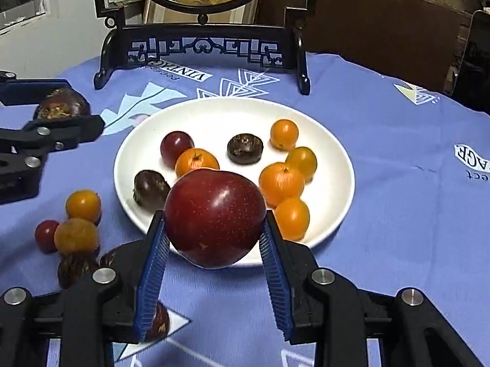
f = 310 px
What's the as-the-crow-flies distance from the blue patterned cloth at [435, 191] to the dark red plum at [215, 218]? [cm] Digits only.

34.8

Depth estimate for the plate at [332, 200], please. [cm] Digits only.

28.9

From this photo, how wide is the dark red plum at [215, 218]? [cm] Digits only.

3.6

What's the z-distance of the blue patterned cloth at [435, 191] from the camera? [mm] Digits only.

307

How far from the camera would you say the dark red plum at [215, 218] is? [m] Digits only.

0.099

